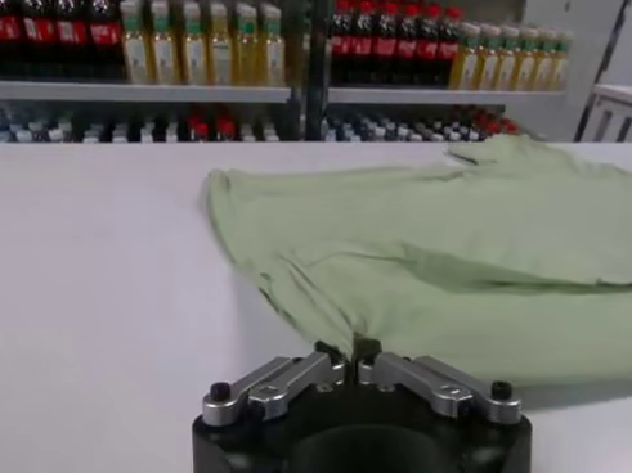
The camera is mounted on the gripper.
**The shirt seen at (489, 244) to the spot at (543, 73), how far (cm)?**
Estimated: 133.7 centimetres.

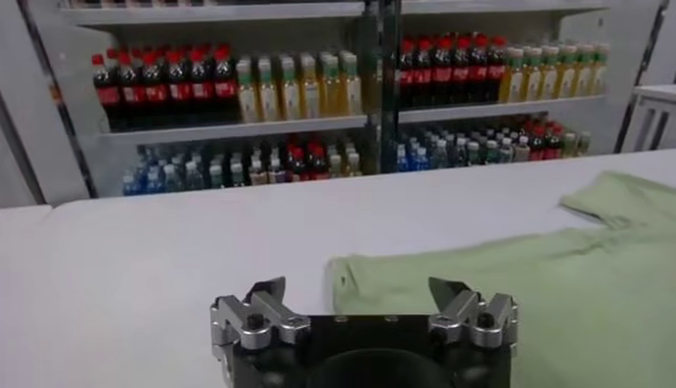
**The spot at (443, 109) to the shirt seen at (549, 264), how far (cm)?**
Estimated: 100.2 centimetres.

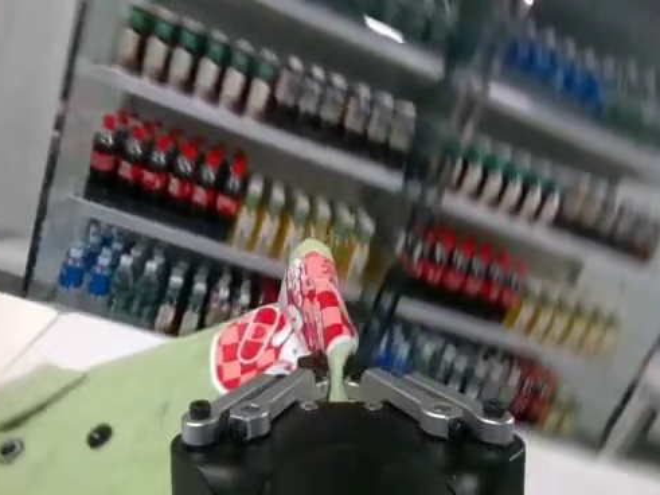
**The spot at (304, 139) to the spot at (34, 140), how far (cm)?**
Estimated: 117.3 centimetres.

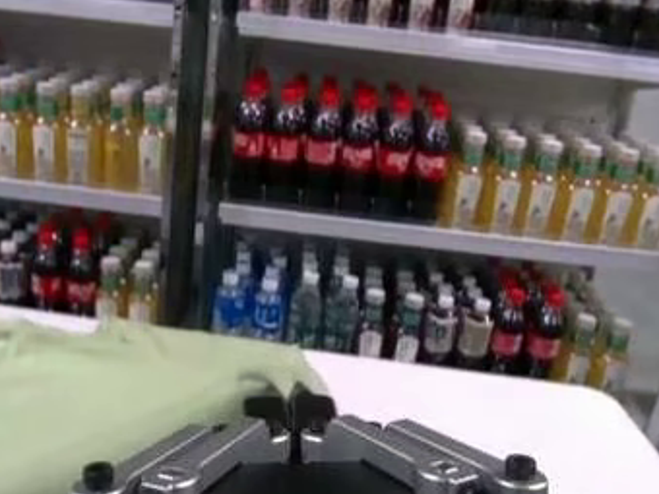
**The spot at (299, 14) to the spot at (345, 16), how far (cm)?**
Estimated: 8.7 centimetres.

